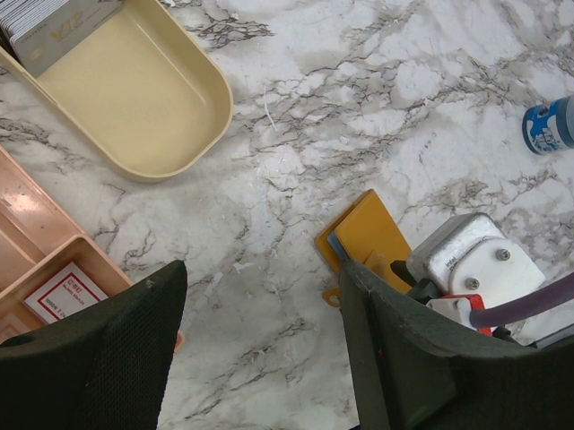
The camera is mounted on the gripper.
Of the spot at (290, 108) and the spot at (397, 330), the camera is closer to the spot at (397, 330).
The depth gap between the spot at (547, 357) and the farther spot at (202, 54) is 23.6 centimetres.
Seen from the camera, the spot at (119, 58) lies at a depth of 28.9 centimetres.
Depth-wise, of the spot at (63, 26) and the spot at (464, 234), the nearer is the spot at (464, 234).
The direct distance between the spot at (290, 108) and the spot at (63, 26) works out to 18.4 centimetres.
